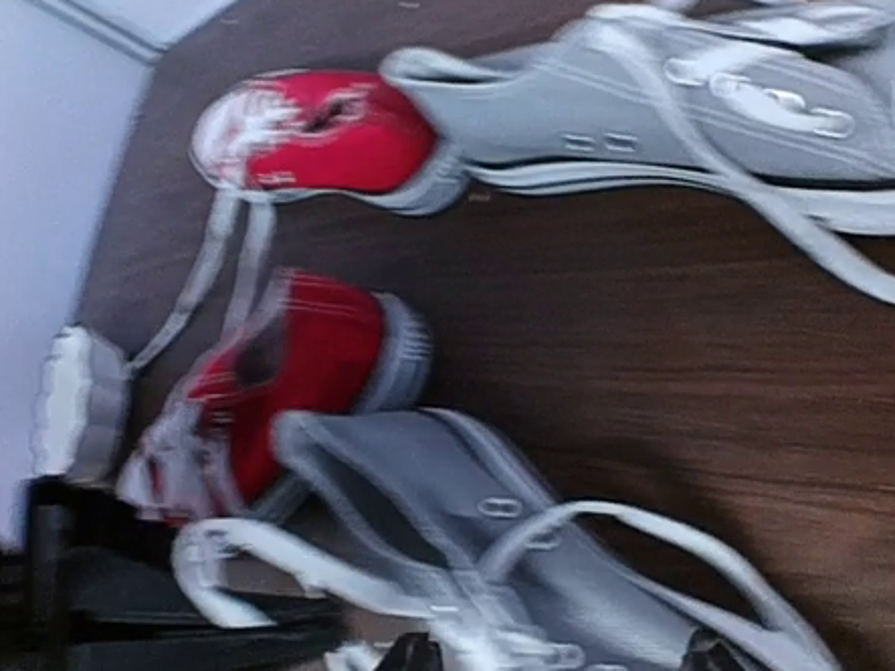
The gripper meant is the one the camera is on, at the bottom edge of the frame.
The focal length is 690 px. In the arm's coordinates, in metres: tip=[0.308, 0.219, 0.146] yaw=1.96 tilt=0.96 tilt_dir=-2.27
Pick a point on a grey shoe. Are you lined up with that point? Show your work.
Grey shoe: at (564, 643)
Going straight down, the gripper lands at: (788, 600)
Error right in the image ≈ -0.055 m
Error up in the image ≈ -0.008 m
Image right, in the arm's axes = (cos(yaw), sin(yaw)) = (cos(1.96), sin(1.96)) = (-0.379, 0.925)
Image up, in the arm's axes = (-sin(yaw), cos(yaw)) = (-0.925, -0.379)
Move = error right · image right + error up · image up = -0.055 · (-0.379, 0.925) + (-0.008) · (-0.925, -0.379) = (0.028, -0.048) m
Goal = tip + move = (0.308, 0.219) + (0.028, -0.048) = (0.336, 0.171) m
Distance to move = √(0.028² + (-0.048)²) = 0.056 m
Lined up (within 0.02 m)? 0.056 ≥ 0.02, so no
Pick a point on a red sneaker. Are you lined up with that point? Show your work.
Red sneaker: at (326, 346)
Going straight down, the gripper lands at: (788, 600)
Error right in the image ≈ -0.165 m
Error up in the image ≈ 0.104 m
Image right, in the arm's axes = (cos(yaw), sin(yaw)) = (cos(1.96), sin(1.96)) = (-0.379, 0.925)
Image up, in the arm's axes = (-sin(yaw), cos(yaw)) = (-0.925, -0.379)
Move = error right · image right + error up · image up = -0.165 · (-0.379, 0.925) + 0.104 · (-0.925, -0.379) = (-0.034, -0.192) m
Goal = tip + move = (0.308, 0.219) + (-0.034, -0.192) = (0.274, 0.027) m
Distance to move = √((-0.034)² + (-0.192)²) = 0.195 m
Lined up (within 0.02 m)? 0.195 ≥ 0.02, so no
